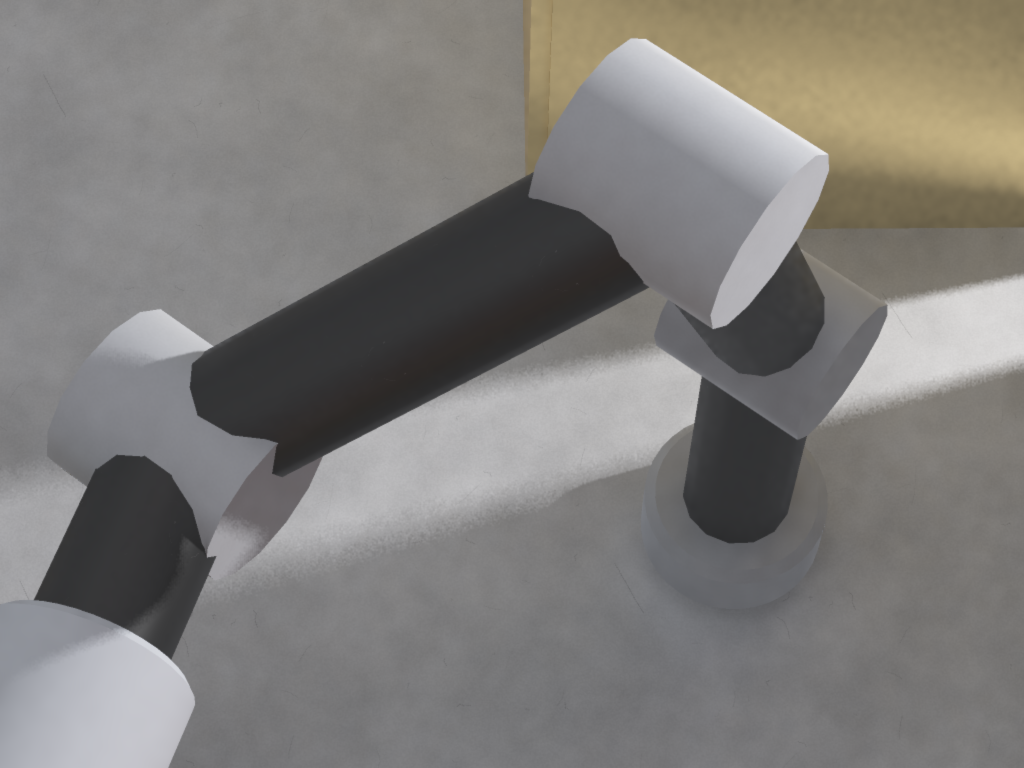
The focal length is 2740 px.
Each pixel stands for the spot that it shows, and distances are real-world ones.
* **range the spot at column 924, row 722 to the spot at column 1002, row 45:** 26.1 centimeters.
* **Distance (the spot at column 528, row 120, the spot at column 947, row 203):** 18.5 centimeters.
* **line length the spot at column 814, row 702 to the spot at column 210, row 738:** 23.4 centimeters.
* **the spot at column 947, row 203 camera range:** 113.8 centimeters.
* **distance to the spot at column 924, row 722 minus distance to the spot at column 575, row 110:** 35.2 centimeters.
* **the spot at column 814, row 702 observed depth:** 106.5 centimeters.
